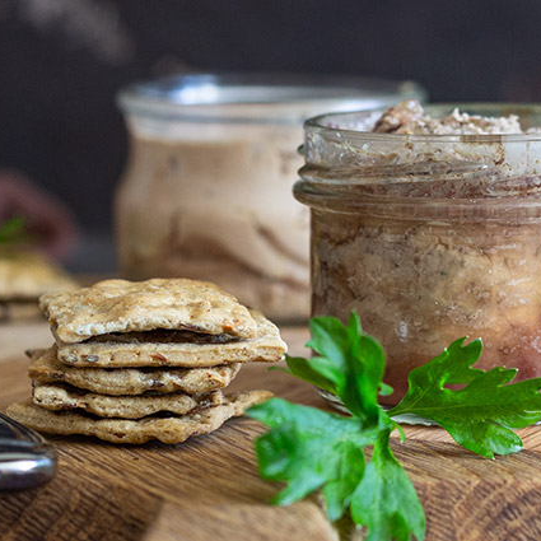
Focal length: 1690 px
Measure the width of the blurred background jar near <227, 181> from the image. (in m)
0.080 m
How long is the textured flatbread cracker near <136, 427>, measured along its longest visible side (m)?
0.060 m
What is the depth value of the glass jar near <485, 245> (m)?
0.399 m
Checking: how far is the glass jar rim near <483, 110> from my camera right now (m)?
0.461 m
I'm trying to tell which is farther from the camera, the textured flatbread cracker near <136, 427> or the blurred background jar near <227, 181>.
the blurred background jar
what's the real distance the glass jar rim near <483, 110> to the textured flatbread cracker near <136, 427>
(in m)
0.138 m
